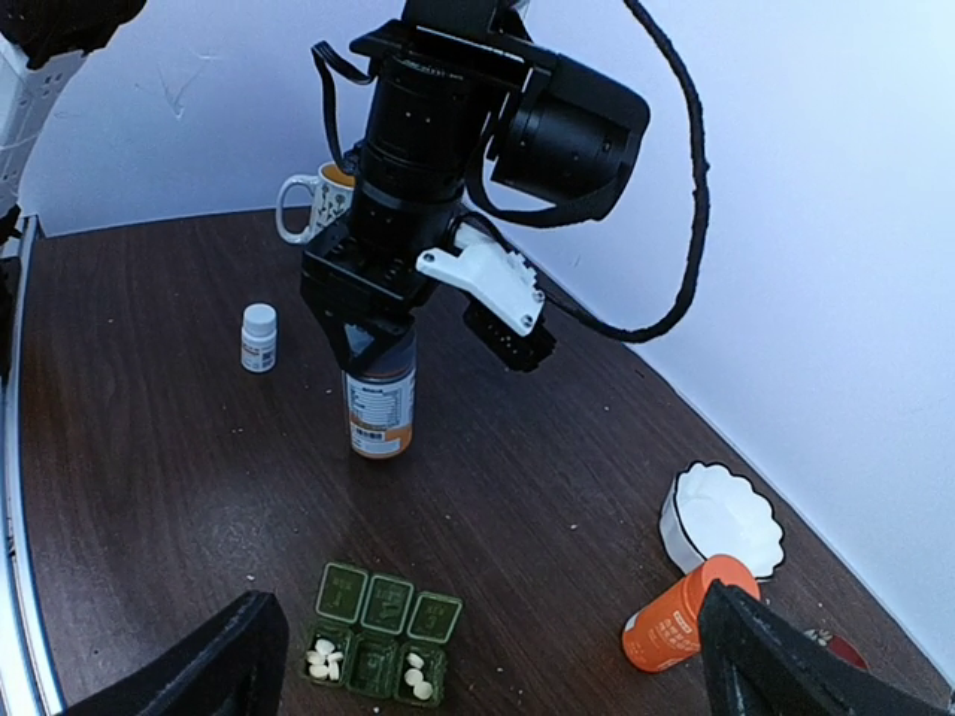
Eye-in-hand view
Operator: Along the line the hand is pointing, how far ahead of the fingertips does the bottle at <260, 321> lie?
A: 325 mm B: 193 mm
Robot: A
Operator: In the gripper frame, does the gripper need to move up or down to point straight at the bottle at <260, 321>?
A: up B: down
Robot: B
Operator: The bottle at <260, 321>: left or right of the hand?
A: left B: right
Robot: A
